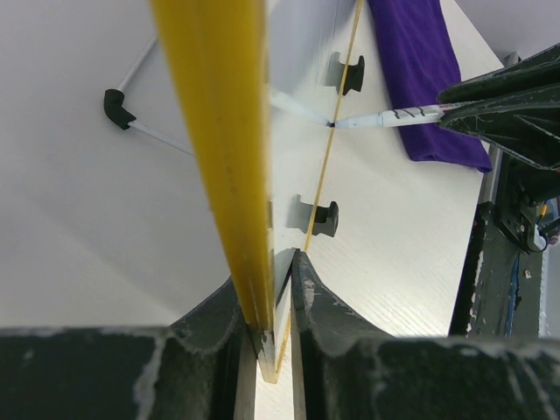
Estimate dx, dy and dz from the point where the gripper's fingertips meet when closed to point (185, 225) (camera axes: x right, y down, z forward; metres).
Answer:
(-0.057, -0.010, 0.086)

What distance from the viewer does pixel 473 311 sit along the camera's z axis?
0.370m

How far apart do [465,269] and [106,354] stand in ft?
1.366

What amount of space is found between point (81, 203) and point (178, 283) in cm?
7.0

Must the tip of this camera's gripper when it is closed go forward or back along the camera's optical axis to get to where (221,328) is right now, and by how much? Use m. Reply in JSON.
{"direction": "back", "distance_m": 0.074}

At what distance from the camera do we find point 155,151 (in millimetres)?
239

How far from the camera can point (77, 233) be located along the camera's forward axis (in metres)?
0.200

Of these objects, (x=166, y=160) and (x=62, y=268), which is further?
(x=166, y=160)

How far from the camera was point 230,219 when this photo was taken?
0.061 meters

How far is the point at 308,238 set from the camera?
27.5cm

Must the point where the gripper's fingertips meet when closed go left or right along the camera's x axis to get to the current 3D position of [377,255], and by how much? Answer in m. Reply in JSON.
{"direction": "right", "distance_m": 0.085}

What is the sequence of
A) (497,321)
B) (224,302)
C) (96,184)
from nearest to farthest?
(224,302)
(96,184)
(497,321)

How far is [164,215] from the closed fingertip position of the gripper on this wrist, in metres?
0.106

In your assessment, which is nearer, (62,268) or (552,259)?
(62,268)

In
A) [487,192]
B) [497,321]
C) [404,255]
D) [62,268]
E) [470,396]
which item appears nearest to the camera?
[470,396]

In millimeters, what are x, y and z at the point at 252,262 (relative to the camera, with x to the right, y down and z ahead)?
(-5, 10, 71)

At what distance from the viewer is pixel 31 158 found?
0.199 m

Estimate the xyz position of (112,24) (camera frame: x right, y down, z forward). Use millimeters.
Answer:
(-112, -124, 249)

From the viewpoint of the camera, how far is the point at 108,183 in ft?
0.711

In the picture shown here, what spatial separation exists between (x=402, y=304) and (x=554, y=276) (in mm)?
319

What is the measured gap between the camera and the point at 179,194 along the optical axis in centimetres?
23.9

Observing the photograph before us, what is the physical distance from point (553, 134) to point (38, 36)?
1.014 feet

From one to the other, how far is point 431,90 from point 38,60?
379 mm

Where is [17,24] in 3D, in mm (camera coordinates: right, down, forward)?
(-152, -108, 216)

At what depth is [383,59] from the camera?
1.336 feet

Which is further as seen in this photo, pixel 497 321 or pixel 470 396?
pixel 497 321

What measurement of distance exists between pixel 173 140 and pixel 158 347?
9.03 inches
